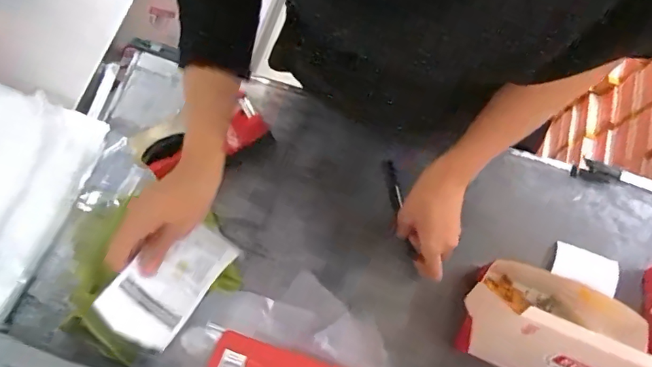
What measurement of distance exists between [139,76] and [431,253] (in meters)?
0.491

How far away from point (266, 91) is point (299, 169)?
0.115m

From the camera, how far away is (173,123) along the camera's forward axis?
0.512 meters

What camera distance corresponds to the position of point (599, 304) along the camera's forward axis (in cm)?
53.6

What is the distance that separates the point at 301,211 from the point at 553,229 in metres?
0.343

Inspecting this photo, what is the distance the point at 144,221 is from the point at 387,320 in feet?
1.038

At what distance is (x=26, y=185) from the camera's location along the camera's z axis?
0.567 m

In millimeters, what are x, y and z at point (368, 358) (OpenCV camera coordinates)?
(52, 212, 532)

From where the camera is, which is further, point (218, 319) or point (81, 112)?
point (81, 112)

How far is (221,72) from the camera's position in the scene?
416 mm

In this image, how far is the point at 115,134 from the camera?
2.072ft

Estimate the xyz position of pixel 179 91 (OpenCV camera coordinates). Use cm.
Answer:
(-21.9, -13.8, 65.8)

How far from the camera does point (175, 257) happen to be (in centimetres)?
44.3

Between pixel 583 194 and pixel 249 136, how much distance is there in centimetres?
47.0

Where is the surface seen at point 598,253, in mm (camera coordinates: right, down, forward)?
(365, 93, 584)

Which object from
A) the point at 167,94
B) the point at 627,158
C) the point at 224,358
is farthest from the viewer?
the point at 627,158

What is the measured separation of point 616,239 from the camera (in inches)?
23.26

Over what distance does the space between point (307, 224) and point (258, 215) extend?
0.220ft

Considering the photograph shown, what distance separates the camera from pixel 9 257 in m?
0.548

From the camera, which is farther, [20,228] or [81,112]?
[81,112]

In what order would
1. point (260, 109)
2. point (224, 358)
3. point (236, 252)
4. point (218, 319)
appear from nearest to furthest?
point (224, 358) < point (236, 252) < point (218, 319) < point (260, 109)

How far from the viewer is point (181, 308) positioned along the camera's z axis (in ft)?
1.420

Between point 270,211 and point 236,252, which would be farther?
point 270,211
